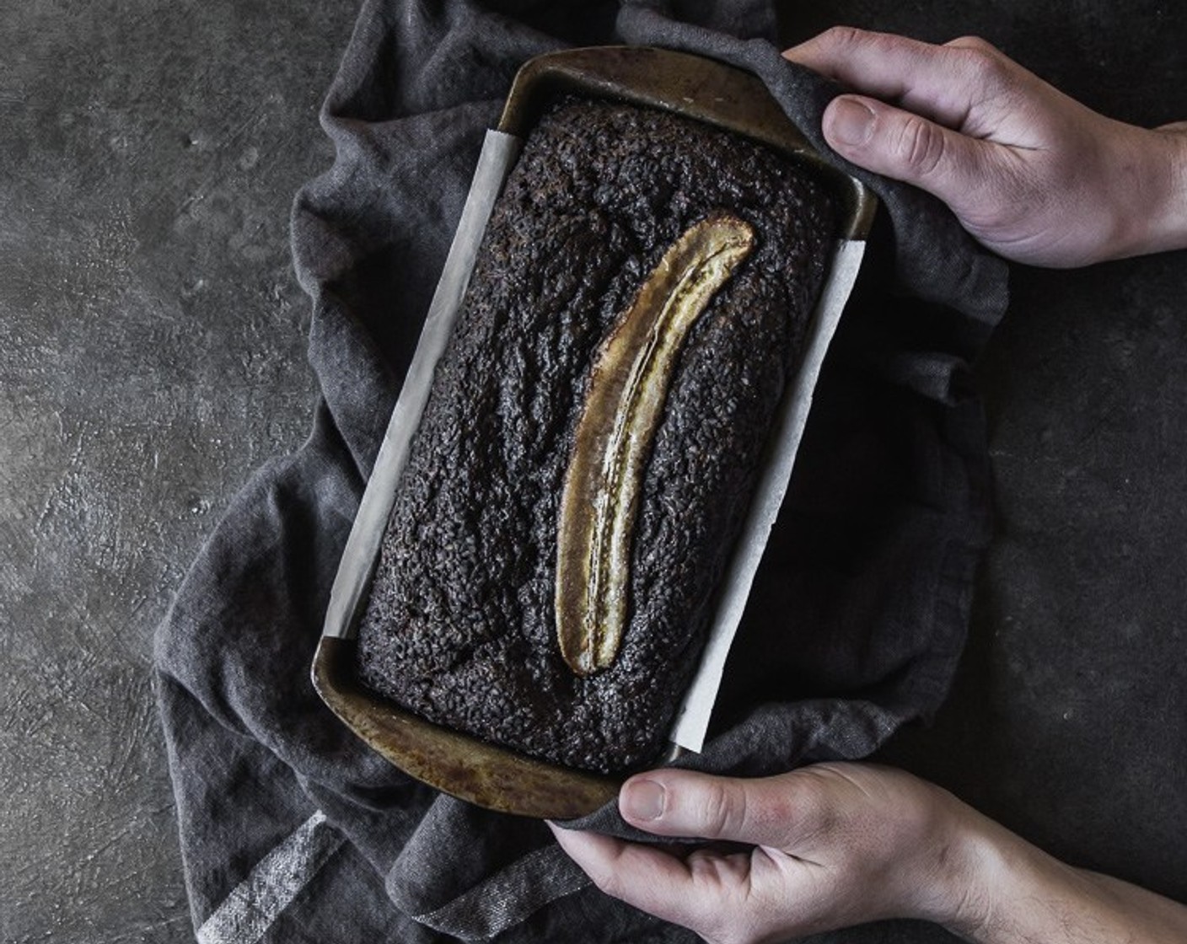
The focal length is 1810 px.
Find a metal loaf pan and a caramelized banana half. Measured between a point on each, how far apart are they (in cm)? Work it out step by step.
Metal loaf pan: pixel (520, 112), depth ≈ 62.4 cm
Caramelized banana half: pixel (631, 437), depth ≈ 60.4 cm
Gap in the image plane ≈ 11.9 cm
Depth gap = 62.4 − 60.4 = 2.0 cm
Distance = √(gap in the image plane² + depth gap²) = √(11.9² + 2.0²) = 12.1 cm
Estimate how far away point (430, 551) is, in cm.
61.0
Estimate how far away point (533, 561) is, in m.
0.613
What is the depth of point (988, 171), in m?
0.629
